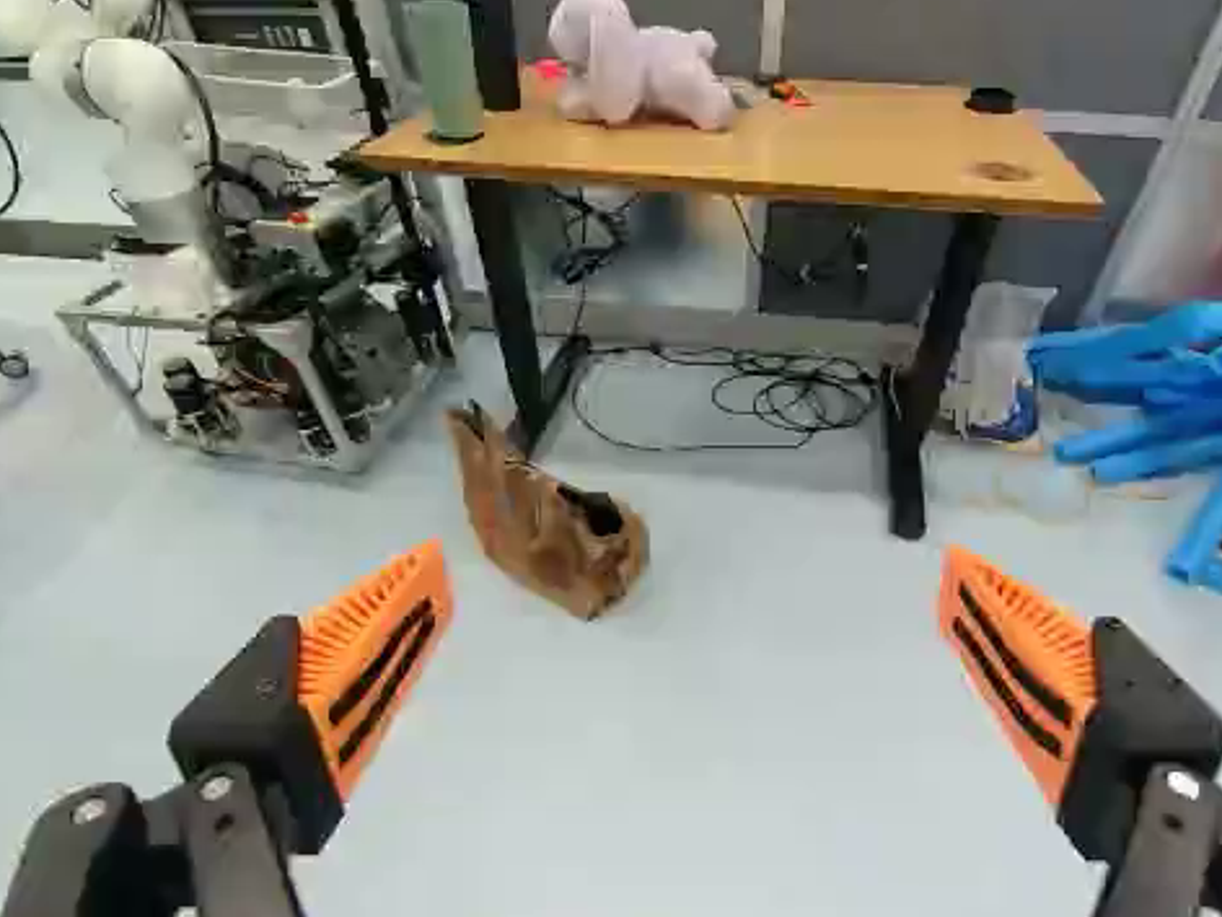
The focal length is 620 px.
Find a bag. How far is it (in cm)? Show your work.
Pixel: (547, 527)
Edges: (457, 467), (634, 584)
Apparent size = sqrt((634 - 457)^2 + (584 - 467)^2) = 212 px
Real size: about 37.6 cm
Depth = focal length * real size / apparent size = 620 * 37.6 / 212 = 110.0 cm
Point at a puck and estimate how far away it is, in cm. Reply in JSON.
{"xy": [987, 99], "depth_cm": 110.4}
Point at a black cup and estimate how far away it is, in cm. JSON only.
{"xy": [493, 55], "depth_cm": 99.8}
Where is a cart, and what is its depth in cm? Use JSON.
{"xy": [270, 371], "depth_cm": 127.2}
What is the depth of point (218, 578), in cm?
117.6
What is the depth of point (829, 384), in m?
1.661
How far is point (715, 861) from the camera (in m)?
0.841
